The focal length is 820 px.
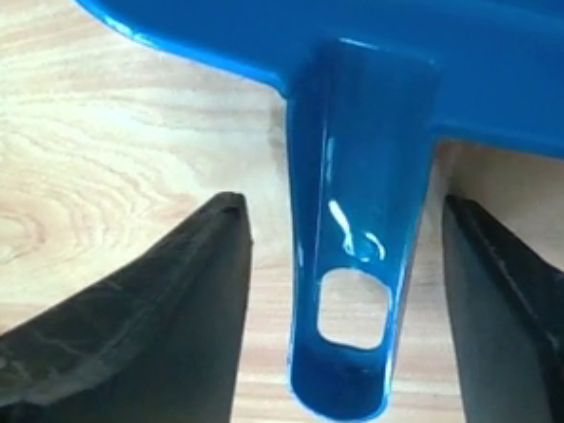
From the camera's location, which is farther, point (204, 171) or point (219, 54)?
point (204, 171)

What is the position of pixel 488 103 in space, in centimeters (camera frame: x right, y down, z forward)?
(2.8, -1.4, 10.6)

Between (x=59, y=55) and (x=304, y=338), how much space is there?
75mm

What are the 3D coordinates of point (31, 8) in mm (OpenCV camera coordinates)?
(-49, -40, 161)

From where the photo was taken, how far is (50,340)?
0.09 m

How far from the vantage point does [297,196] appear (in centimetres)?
12.6

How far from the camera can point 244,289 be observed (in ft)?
0.48

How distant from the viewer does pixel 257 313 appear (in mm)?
193

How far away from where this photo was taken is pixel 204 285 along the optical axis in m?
0.11

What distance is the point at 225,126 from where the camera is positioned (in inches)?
6.29

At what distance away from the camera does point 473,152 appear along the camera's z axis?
5.49 inches

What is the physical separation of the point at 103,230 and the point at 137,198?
18mm

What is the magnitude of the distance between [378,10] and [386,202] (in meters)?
0.03

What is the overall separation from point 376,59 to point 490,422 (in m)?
0.06

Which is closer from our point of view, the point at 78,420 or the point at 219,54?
the point at 78,420

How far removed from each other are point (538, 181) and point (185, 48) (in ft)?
0.21

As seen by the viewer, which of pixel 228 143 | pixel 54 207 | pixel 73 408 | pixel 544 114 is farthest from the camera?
pixel 54 207

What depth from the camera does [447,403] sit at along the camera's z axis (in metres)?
0.18

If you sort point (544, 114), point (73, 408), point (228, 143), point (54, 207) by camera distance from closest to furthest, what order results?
point (73, 408) < point (544, 114) < point (228, 143) < point (54, 207)

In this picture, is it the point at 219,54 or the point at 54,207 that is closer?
the point at 219,54

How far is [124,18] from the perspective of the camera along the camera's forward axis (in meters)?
0.12

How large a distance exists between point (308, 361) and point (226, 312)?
31 mm

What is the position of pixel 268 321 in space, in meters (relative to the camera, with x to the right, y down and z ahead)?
(-0.003, 0.025, 0.193)
